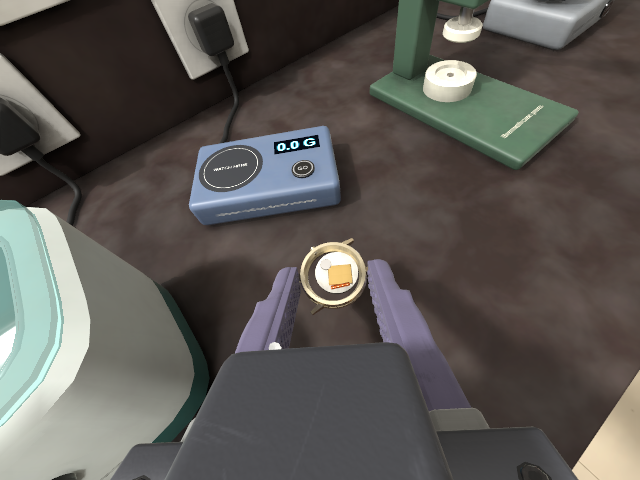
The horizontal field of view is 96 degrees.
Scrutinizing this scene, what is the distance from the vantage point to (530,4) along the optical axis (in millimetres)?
353

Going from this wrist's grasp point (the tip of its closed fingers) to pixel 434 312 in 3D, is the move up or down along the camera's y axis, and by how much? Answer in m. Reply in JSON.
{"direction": "down", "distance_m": 0.032}

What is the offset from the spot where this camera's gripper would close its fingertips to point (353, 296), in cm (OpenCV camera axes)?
(1.1, 1.0, -0.8)

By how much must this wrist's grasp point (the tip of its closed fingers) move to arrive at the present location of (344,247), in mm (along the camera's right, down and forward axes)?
(7, -17, 5)

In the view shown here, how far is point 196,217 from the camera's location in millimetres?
264

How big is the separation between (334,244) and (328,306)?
3.7 cm

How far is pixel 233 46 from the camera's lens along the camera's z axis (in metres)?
0.351

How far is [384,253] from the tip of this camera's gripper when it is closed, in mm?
87

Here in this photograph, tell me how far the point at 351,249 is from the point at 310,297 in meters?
0.037

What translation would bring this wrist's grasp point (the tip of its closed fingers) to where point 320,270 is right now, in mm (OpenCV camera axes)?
(-8, -3, 5)

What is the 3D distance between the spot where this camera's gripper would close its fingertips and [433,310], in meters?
0.092

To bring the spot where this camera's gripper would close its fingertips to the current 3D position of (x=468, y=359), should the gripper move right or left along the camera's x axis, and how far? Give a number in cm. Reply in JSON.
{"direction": "right", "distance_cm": 9.1}

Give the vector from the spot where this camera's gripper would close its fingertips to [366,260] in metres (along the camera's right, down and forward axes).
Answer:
(0.031, -0.004, 0.071)

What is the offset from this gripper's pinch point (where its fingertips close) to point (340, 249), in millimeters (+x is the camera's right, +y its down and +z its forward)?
(5, -16, 11)

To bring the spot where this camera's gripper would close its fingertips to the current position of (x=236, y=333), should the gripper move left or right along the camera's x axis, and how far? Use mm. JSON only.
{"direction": "left", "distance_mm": 72}

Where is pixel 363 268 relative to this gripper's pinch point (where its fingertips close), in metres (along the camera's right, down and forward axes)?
(0.017, -0.005, -0.002)

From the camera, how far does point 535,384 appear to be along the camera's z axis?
179mm

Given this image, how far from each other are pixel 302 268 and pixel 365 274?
0.121ft

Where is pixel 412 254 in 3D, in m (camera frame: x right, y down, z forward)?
(0.076, 0.012, 0.236)

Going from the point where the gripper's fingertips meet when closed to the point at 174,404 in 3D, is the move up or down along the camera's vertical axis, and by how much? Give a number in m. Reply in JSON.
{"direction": "down", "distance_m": 0.072}
